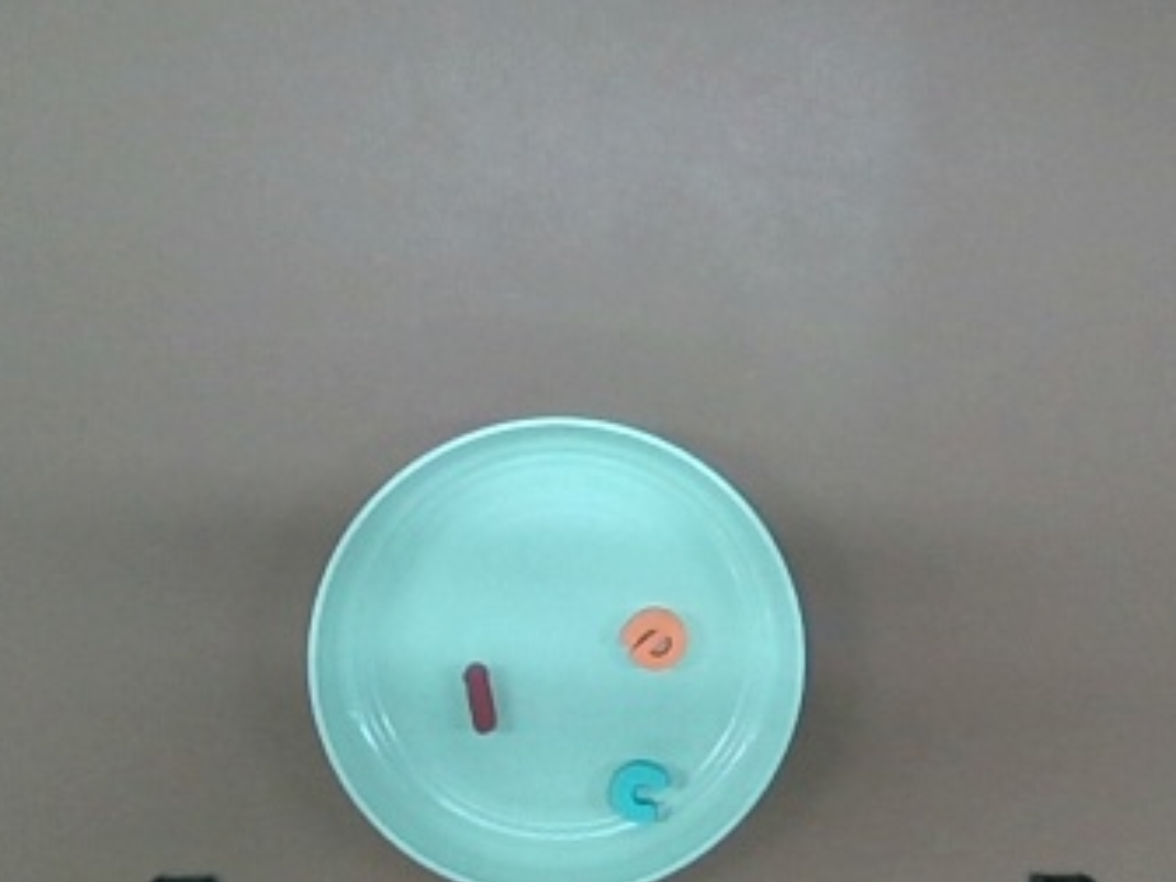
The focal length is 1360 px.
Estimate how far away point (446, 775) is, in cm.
56.3
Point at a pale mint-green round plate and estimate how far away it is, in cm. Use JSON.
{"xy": [512, 551], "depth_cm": 55.9}
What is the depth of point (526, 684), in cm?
56.4
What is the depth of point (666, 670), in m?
0.567
